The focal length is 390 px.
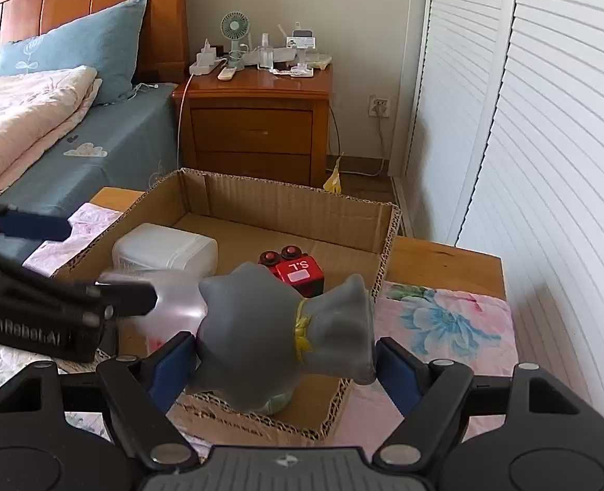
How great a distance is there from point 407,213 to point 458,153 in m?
0.56

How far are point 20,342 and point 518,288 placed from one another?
0.59m

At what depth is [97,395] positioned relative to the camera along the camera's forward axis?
0.08 metres

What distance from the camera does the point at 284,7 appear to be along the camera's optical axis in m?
1.22

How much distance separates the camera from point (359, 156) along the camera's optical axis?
1.61 metres

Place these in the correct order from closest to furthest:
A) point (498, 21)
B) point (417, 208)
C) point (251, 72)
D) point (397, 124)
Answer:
point (498, 21) < point (251, 72) < point (417, 208) < point (397, 124)

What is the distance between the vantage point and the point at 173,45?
1.14 meters

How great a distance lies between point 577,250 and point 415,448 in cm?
44.0

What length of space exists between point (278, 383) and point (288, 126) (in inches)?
42.72

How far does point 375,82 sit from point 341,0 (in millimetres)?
351

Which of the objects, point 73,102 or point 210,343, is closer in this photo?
point 210,343

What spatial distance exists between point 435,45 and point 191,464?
1.31m

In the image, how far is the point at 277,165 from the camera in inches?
48.14

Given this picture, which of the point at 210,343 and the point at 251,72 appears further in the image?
the point at 251,72

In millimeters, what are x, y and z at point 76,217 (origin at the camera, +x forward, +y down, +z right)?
(469, -40, -309)

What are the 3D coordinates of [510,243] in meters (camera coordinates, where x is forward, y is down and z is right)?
(0.554, -0.005, 0.331)

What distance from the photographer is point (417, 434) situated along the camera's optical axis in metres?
0.06

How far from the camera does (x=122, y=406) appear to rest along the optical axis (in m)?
0.07

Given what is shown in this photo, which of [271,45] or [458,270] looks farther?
[271,45]

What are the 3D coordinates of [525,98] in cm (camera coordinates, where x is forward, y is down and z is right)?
(49.8, -22.6, 34.6)

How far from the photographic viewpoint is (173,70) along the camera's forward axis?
1.18m

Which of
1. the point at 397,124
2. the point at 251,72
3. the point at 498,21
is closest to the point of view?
the point at 498,21

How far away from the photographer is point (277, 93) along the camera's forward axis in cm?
105.4
